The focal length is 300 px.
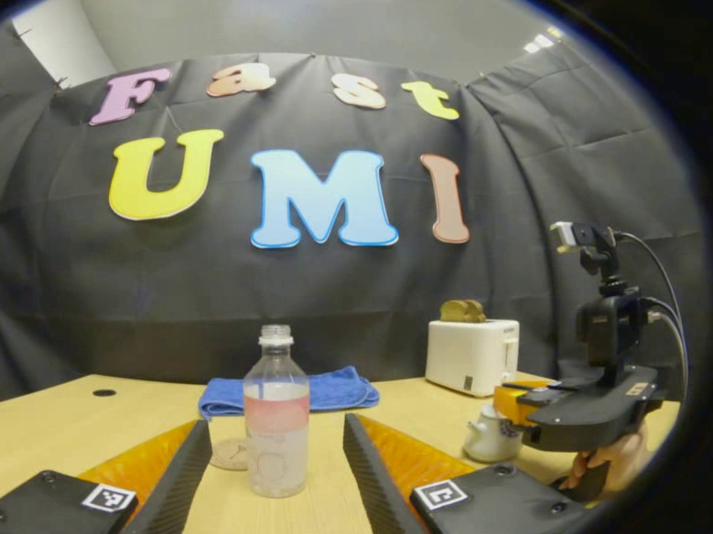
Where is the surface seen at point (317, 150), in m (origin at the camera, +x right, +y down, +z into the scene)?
(-0.092, -0.385, 0.787)

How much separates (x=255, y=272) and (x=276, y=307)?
11.1 cm

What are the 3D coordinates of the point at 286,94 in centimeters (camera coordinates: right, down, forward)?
(-18.0, -67.5, 82.2)

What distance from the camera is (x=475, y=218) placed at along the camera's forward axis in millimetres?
905

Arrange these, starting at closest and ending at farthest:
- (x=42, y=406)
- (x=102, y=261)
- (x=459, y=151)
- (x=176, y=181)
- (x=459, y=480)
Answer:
(x=459, y=480) < (x=42, y=406) < (x=102, y=261) < (x=176, y=181) < (x=459, y=151)

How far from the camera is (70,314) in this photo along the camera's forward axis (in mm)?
495

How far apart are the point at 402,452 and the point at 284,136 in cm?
88.0

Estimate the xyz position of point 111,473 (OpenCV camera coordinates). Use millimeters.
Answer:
(-81, 86, 51)

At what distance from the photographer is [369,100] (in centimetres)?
90.1

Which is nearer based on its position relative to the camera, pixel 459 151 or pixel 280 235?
pixel 280 235

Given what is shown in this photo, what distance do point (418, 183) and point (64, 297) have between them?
3.645 feet

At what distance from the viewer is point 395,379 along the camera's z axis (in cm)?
73.9

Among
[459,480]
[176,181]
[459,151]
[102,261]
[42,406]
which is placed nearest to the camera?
[459,480]

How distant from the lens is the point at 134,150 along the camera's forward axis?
637 millimetres

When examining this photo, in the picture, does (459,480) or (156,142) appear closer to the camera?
(459,480)

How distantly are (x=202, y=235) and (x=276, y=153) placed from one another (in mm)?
336

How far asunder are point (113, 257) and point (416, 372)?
0.91 meters

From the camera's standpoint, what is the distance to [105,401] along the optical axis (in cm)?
37.3

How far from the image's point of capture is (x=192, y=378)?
0.59 metres

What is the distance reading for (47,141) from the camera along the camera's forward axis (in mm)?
534

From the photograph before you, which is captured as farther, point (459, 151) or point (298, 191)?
point (459, 151)

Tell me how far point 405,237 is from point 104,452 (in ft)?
2.76

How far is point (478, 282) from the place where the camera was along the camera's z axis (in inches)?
33.89
